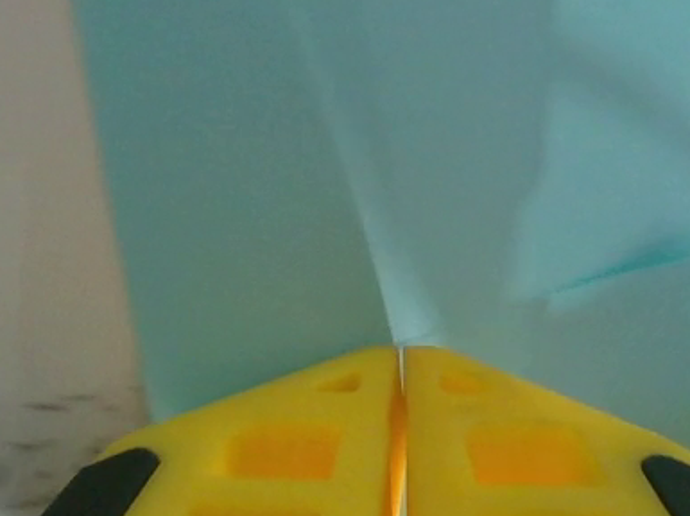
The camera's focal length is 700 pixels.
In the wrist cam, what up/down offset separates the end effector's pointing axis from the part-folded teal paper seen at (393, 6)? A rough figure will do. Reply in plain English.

Around 0.05 m up, I think.

